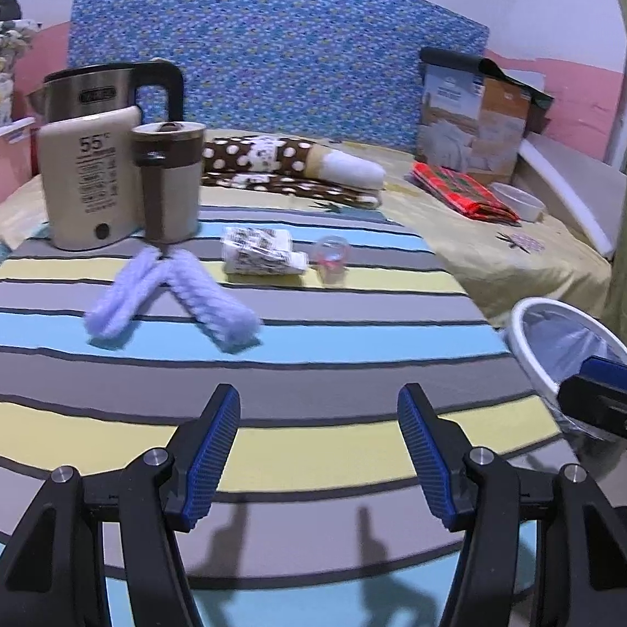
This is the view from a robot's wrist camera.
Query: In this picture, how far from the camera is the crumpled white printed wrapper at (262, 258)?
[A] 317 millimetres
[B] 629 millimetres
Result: [A] 317 millimetres
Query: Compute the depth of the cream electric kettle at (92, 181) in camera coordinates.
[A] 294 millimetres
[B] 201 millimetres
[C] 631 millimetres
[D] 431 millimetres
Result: [A] 294 millimetres
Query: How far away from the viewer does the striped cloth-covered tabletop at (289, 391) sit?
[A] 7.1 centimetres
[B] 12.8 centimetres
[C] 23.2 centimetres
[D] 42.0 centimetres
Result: [C] 23.2 centimetres
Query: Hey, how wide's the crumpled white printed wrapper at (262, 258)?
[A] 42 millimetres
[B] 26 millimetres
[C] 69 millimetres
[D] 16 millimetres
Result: [C] 69 millimetres
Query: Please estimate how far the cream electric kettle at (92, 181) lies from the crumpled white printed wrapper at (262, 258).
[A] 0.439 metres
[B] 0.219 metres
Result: [B] 0.219 metres
